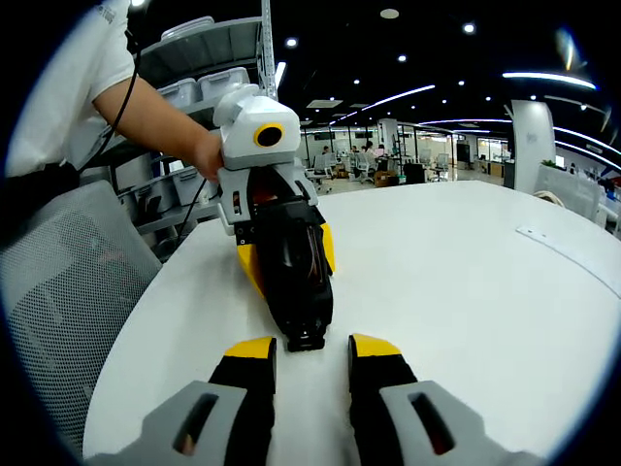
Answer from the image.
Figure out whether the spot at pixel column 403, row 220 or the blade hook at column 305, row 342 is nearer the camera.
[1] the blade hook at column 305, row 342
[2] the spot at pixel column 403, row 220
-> 1
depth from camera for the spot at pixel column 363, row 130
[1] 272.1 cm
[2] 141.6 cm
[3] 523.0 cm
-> 3
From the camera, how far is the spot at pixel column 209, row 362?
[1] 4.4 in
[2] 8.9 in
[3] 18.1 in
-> 1
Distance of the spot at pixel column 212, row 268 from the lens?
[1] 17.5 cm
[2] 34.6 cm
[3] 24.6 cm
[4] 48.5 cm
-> 3
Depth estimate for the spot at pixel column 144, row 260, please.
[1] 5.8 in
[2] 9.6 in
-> 2
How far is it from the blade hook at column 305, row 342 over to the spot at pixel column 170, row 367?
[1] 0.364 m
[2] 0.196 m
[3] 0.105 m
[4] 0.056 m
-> 3
